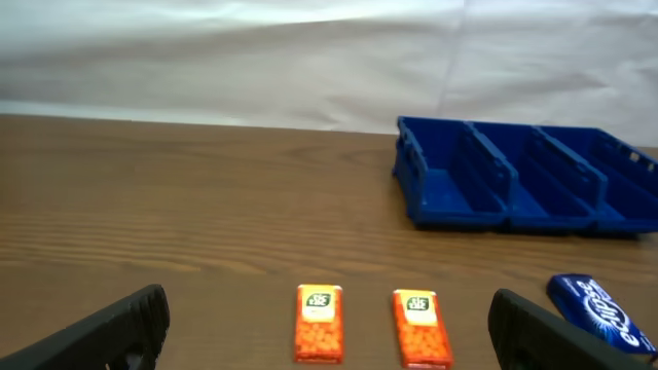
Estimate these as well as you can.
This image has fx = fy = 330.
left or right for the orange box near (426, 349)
right
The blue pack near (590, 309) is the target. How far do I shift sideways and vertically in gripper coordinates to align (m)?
right by 0.211 meters, down by 0.137 meters
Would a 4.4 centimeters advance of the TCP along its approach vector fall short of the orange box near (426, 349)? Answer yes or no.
yes
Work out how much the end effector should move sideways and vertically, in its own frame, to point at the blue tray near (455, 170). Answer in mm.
right by 163 millimeters, down by 114 millimeters
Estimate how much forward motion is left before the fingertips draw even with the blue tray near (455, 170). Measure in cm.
36.5 centimeters
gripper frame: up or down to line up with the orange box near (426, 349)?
down
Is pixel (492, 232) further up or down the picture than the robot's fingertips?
up
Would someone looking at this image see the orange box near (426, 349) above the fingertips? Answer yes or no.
no
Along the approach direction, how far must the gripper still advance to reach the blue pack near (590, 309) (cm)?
13.9 centimeters
